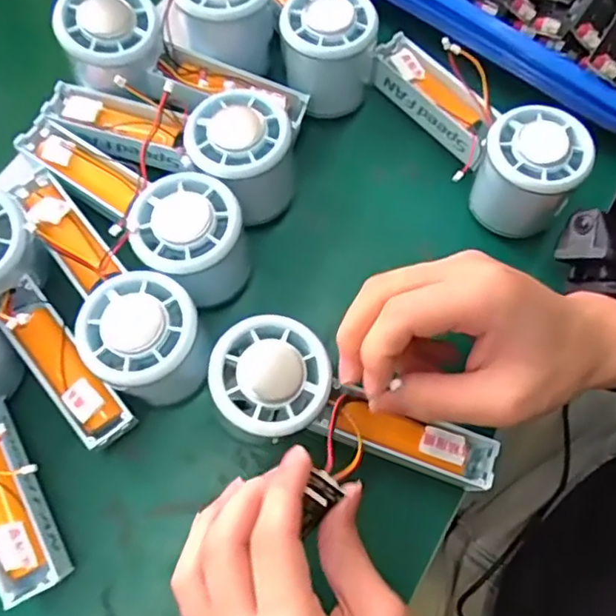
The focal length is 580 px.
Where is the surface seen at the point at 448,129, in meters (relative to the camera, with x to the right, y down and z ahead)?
(0.087, -0.111, 0.363)

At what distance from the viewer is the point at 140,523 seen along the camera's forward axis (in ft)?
1.01

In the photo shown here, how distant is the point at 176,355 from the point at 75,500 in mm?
105

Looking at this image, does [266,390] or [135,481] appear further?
[135,481]

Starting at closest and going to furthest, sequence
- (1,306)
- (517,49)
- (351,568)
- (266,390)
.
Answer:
(351,568)
(266,390)
(1,306)
(517,49)

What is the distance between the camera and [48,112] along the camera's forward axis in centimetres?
34.4

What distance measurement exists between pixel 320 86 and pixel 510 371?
0.676ft

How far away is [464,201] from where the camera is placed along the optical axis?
0.37 metres

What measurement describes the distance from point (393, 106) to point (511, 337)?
207mm

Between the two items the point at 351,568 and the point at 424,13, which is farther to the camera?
the point at 424,13

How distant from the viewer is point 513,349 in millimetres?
254

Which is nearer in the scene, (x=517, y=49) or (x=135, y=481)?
(x=135, y=481)

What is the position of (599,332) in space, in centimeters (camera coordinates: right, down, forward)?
(13.8, 1.1, 27.7)

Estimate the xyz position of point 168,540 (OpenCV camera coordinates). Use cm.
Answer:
(-7.4, 12.3, 30.9)

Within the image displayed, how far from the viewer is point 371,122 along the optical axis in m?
0.40

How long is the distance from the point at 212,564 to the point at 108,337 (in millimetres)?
114

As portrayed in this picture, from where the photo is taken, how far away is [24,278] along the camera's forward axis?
0.30 metres

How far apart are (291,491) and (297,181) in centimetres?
21.4

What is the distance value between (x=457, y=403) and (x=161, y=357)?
0.451 ft

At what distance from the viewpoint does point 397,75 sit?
0.37 metres

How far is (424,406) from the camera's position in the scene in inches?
10.47

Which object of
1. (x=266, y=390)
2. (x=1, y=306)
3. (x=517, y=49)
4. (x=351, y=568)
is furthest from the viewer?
(x=517, y=49)

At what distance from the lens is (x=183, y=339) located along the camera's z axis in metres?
0.28
